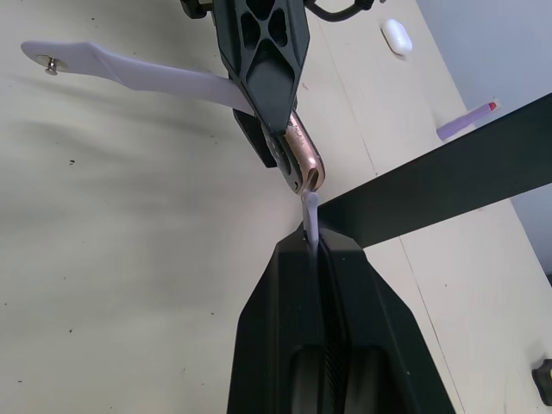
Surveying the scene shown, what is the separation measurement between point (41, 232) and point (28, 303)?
28 millimetres

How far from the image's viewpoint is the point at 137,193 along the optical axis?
0.562 feet

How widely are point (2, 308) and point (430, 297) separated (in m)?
0.316

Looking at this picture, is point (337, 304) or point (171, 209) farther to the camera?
point (171, 209)

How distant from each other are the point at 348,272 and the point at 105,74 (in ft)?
0.367

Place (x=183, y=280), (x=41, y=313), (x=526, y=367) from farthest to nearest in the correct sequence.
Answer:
(x=526, y=367) → (x=183, y=280) → (x=41, y=313)

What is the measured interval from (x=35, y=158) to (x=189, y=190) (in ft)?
0.240

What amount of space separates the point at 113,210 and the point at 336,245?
12.2cm

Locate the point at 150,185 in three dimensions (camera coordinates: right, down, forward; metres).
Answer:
(-0.066, -0.010, 0.177)

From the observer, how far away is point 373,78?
1.410ft

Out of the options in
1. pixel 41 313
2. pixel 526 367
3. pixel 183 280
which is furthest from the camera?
pixel 526 367

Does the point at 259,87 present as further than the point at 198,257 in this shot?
No

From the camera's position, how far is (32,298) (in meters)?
0.127

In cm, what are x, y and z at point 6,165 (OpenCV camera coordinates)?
(-11.3, -1.7, 13.9)

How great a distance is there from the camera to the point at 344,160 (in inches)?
12.24

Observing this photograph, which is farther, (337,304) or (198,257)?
(198,257)

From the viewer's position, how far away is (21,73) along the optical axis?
0.157m

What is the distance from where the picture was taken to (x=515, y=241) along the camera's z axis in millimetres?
539

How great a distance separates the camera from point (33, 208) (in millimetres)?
139

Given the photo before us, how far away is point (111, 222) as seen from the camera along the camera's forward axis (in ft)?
0.516

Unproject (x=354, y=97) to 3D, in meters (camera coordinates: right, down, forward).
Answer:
(0.088, -0.121, 0.376)

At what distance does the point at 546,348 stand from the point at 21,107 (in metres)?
0.616

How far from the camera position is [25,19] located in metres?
0.169
